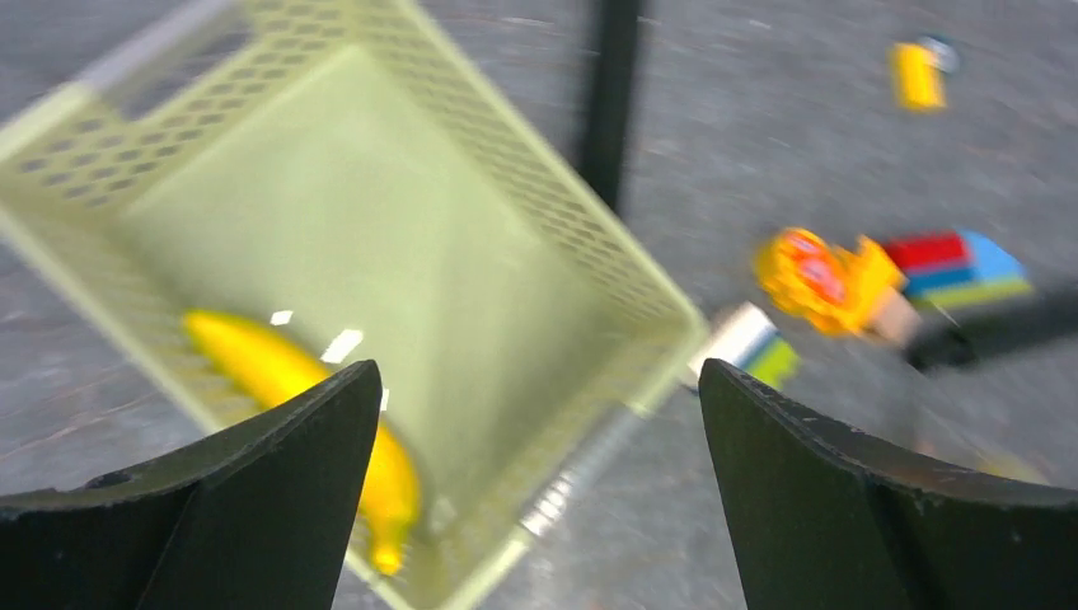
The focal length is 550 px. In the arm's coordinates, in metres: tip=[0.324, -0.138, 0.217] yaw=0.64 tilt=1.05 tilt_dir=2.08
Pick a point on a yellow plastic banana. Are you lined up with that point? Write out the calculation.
Yellow plastic banana: pixel (256, 356)
Spot straight below the gripper: (468, 385)
Error right in the picture ≈ -0.114 m
Error up in the picture ≈ 0.014 m
Picture right, in the arm's axes = (cos(yaw), sin(yaw)) = (cos(0.64), sin(0.64)) = (0.802, 0.597)
Picture up, in the arm's axes = (-sin(yaw), cos(yaw)) = (-0.597, 0.802)
Move = error right × picture right + error up × picture up = -0.114 × (0.802, 0.597) + 0.014 × (-0.597, 0.802) = (-0.100, -0.057) m
Target = tip + move = (0.324, -0.138) + (-0.100, -0.057) = (0.224, -0.195) m
Length of the move = √((-0.100)² + (-0.057)²) = 0.115 m
Lined up (within 0.02 m)? 0.115 ≥ 0.02, so no
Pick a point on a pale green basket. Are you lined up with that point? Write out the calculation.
Pale green basket: pixel (282, 164)
Spot straight below the gripper: (468, 385)
Error right in the picture ≈ -0.116 m
Error up in the picture ≈ 0.134 m
Picture right, in the arm's axes = (cos(yaw), sin(yaw)) = (cos(0.64), sin(0.64)) = (0.802, 0.597)
Picture up, in the arm's axes = (-sin(yaw), cos(yaw)) = (-0.597, 0.802)
Move = error right × picture right + error up × picture up = -0.116 × (0.802, 0.597) + 0.134 × (-0.597, 0.802) = (-0.173, 0.038) m
Target = tip + move = (0.324, -0.138) + (-0.173, 0.038) = (0.151, -0.100) m
Length of the move = √((-0.173)² + 0.038²) = 0.177 m
Lined up (within 0.02 m)? 0.177 ≥ 0.02, so no
